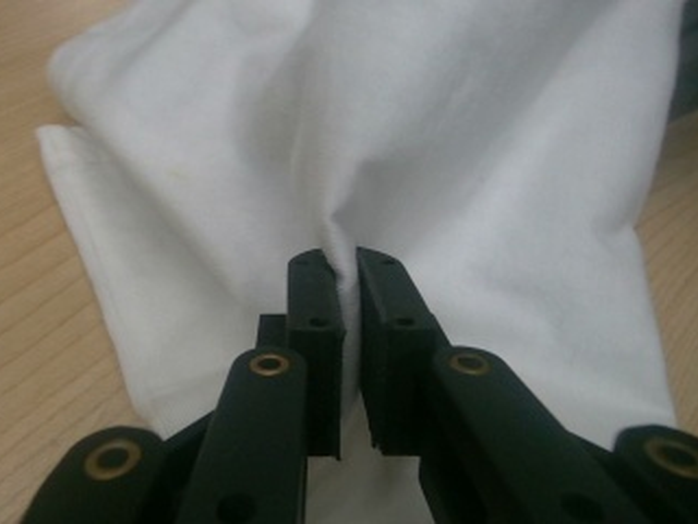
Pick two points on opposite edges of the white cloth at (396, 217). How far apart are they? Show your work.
Physical span ≈ 17.6 cm
Edges: (64, 211), (634, 222)
Span in pixels = √((634 − 64)² + (222 − 211)²) = 570 px
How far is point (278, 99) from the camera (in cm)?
16.2
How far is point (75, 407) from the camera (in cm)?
12.1
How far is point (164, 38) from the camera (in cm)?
18.5
